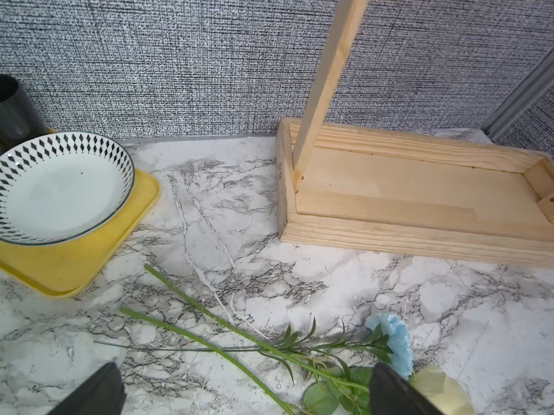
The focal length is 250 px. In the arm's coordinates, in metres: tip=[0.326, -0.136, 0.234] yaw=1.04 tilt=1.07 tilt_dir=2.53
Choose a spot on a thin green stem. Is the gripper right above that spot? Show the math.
Thin green stem: at (125, 310)
Going straight down, the gripper lands at: (212, 400)
Gap right in the image ≈ -0.112 m
Gap up in the image ≈ 0.086 m
Image right, in the arm's axes = (cos(yaw), sin(yaw)) = (cos(1.04), sin(1.04)) = (0.506, 0.862)
Image up, in the arm's axes = (-sin(yaw), cos(yaw)) = (-0.862, 0.506)
Move = gap right × image right + gap up × image up = -0.112 × (0.506, 0.862) + 0.086 × (-0.862, 0.506) = (-0.131, -0.053) m
New position = tip + move = (0.326, -0.136) + (-0.131, -0.053) = (0.195, -0.189) m
Distance to move = √((-0.131)² + (-0.053)²) = 0.141 m
Lined up (within 0.02 m)? 0.141 ≥ 0.02, so no
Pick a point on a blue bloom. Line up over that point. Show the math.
Blue bloom: at (394, 329)
Going straight down, the gripper lands at: (212, 400)
Gap right in the image ≈ 0.203 m
Gap up in the image ≈ 0.063 m
Image right, in the arm's axes = (cos(yaw), sin(yaw)) = (cos(1.04), sin(1.04)) = (0.506, 0.862)
Image up, in the arm's axes = (-sin(yaw), cos(yaw)) = (-0.862, 0.506)
Move = gap right × image right + gap up × image up = 0.203 × (0.506, 0.862) + 0.063 × (-0.862, 0.506) = (0.048, 0.207) m
New position = tip + move = (0.326, -0.136) + (0.048, 0.207) = (0.374, 0.071) m
Distance to move = √(0.048² + 0.207²) = 0.212 m
Lined up before the move (within 0.02 m)? 0.212 ≥ 0.02, so no
